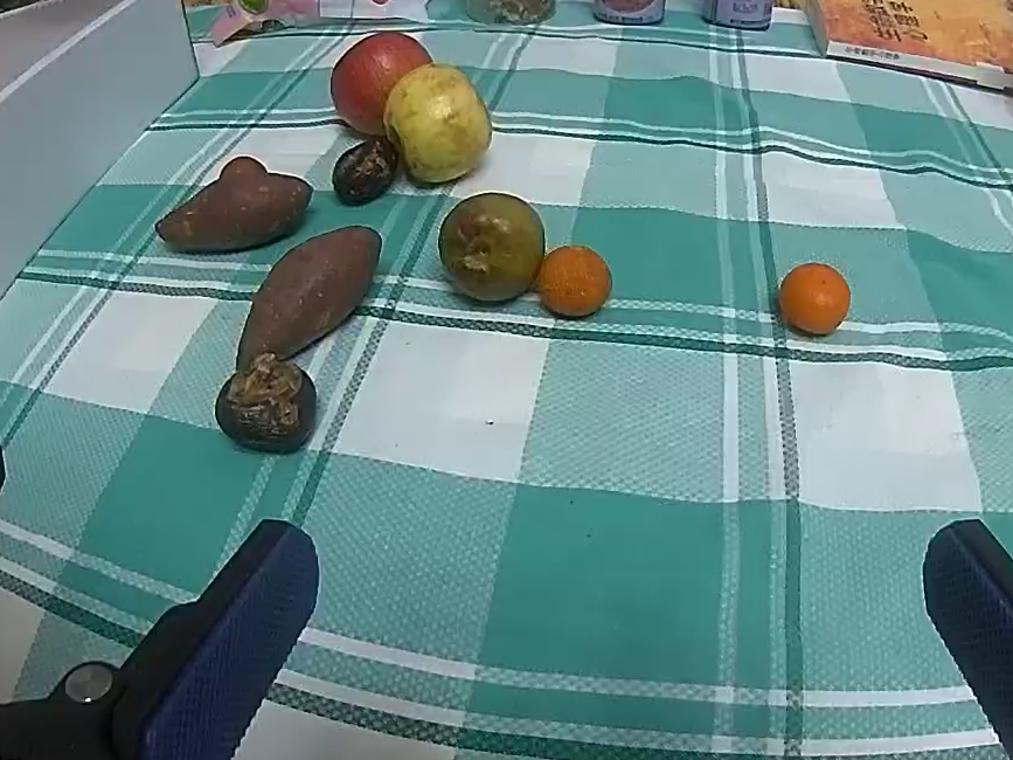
Depth comparison of the orange at (816, 297) and the yellowish fruit at (432, 106): the farther is the yellowish fruit.
The real-world width of the yellowish fruit at (432, 106) is close to 2.0 in.
